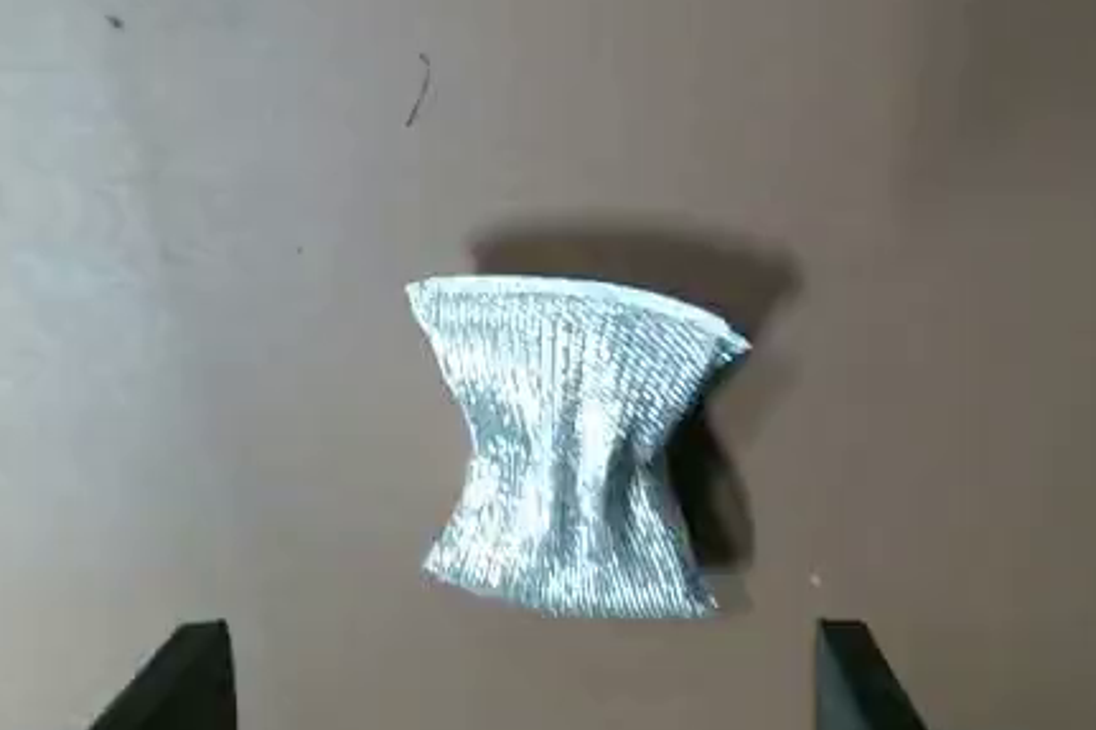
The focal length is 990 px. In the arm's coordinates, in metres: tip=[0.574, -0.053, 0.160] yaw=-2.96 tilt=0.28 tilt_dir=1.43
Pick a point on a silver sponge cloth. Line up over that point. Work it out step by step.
Silver sponge cloth: at (573, 377)
Where the gripper would land: (600, 294)
Error right in the image ≈ -0.008 m
Error up in the image ≈ -0.028 m
Image right, in the arm's axes = (cos(yaw), sin(yaw)) = (cos(-2.96), sin(-2.96)) = (-0.984, -0.181)
Image up, in the arm's axes = (-sin(yaw), cos(yaw)) = (0.181, -0.984)
Move = error right × image right + error up × image up = -0.008 × (-0.984, -0.181) + (-0.028) × (0.181, -0.984) = (0.003, 0.029) m
Goal = tip + move = (0.574, -0.053) + (0.003, 0.029) = (0.577, -0.024) m
Length of the move = √(0.003² + 0.029²) = 0.029 m
Lined up to begin with (within 0.02 m)? 0.029 ≥ 0.02, so no
